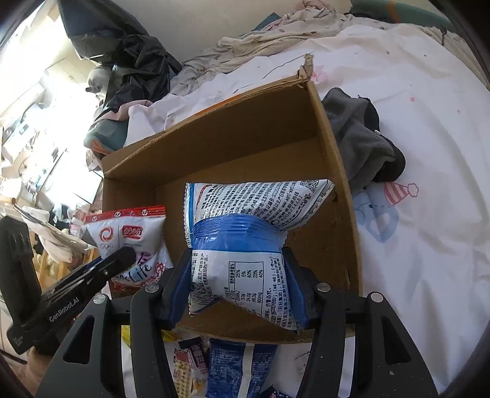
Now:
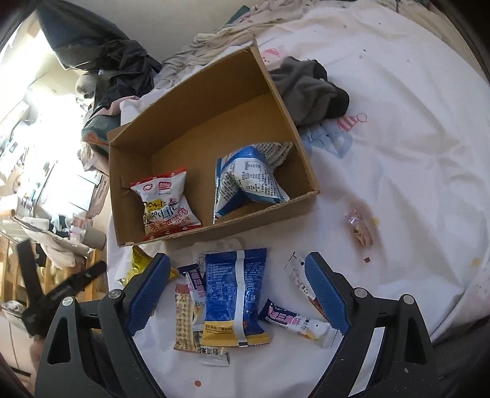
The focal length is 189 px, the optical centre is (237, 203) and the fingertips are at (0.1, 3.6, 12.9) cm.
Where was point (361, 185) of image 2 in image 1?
[397, 285]
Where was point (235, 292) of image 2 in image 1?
[240, 379]
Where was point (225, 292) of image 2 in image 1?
[229, 377]
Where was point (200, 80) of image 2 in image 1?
[232, 112]
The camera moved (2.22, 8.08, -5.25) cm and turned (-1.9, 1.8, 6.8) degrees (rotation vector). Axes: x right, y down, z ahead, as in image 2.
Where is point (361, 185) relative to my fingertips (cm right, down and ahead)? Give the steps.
In image 1: (397, 285)
Lens distortion: too large to triangulate
Depth by eye ≈ 18.6 cm
Right of the camera ≈ 14.6 cm
Down from the camera ≈ -2.2 cm
Offset = (right, down, depth) - fingertips = (14.6, -2.2, 18.6) - (0.1, 3.6, 12.9) = (14.5, -5.8, 5.7) cm
Between the fingers? no
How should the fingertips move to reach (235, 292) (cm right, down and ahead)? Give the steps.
In image 1: (240, 379)
Lens distortion: too large to triangulate
Depth by eye ≈ 19.1 cm
Right of the camera ≈ -0.2 cm
Down from the camera ≈ 9.7 cm
Offset = (right, down, depth) - fingertips = (-0.2, 9.7, 19.1) - (0.1, 3.6, 12.9) = (-0.3, 6.1, 6.2) cm
Between the fingers? no
